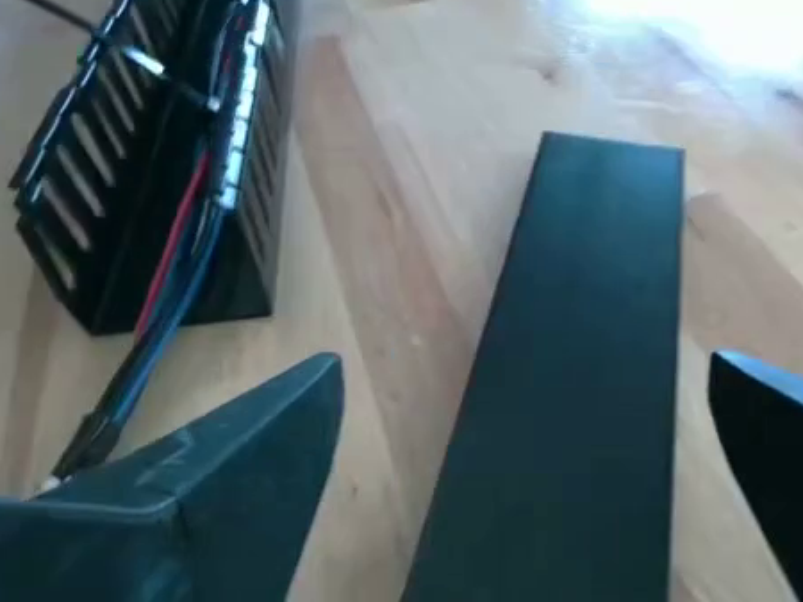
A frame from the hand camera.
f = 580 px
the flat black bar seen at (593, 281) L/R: right
